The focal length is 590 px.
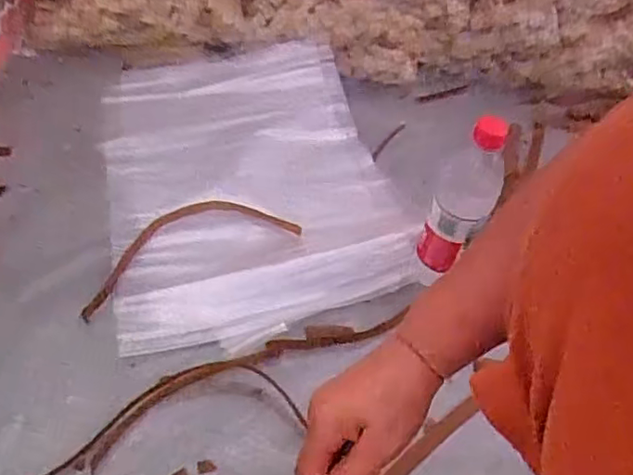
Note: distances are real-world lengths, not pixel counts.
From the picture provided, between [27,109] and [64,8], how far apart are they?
8.34 inches

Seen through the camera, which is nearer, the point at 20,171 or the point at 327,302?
the point at 327,302

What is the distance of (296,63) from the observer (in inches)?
37.53

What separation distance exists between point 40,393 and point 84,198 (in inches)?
11.07

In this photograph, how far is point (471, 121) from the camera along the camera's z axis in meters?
1.072

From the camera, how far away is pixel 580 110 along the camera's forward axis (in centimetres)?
105.1

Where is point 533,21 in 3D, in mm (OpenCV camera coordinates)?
(351, -349, 962)

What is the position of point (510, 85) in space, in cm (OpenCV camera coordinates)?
(34.1, -26.7, 104.6)

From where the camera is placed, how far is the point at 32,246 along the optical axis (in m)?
0.715

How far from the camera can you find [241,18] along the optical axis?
0.972m

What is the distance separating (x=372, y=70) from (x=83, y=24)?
469 mm

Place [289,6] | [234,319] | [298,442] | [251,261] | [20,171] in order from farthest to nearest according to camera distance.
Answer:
[289,6], [20,171], [251,261], [234,319], [298,442]

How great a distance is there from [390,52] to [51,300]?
64.8 cm

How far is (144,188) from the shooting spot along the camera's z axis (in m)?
0.805

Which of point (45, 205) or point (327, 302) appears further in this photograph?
point (45, 205)

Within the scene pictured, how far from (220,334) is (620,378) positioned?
40.5 cm

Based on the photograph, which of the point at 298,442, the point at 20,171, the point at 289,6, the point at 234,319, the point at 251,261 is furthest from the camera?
the point at 289,6

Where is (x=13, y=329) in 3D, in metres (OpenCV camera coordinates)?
(-0.318, 0.097, 0.623)

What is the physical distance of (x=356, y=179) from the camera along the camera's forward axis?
33.01 inches

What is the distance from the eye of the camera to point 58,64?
0.911 metres

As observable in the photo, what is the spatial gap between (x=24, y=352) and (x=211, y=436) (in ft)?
0.702

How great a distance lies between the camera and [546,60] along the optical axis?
101.2 cm
